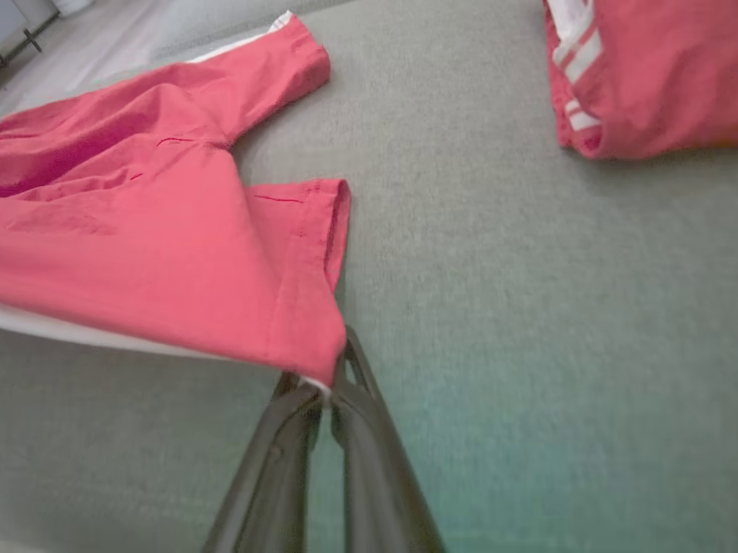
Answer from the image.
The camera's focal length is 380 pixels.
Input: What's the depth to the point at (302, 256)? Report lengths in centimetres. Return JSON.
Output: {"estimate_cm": 17.8}
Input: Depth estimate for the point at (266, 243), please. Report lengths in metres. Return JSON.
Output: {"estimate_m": 0.182}
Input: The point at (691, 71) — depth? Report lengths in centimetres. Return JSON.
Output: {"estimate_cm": 17.3}
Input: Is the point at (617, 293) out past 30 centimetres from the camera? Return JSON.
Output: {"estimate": false}
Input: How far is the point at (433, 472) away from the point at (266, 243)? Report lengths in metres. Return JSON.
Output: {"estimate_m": 0.124}
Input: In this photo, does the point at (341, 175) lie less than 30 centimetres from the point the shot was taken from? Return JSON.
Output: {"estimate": true}
